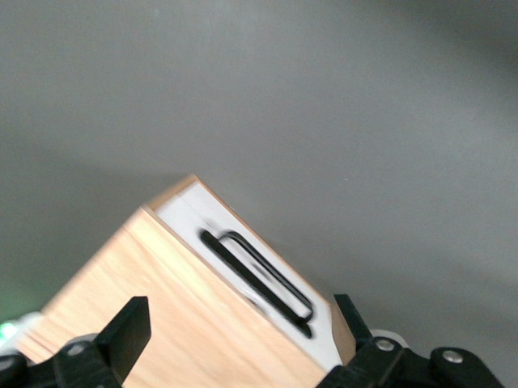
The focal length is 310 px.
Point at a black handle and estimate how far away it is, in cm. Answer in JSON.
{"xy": [209, 240], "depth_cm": 38.6}
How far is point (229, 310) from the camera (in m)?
0.355
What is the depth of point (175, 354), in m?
0.374
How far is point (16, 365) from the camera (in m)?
0.097
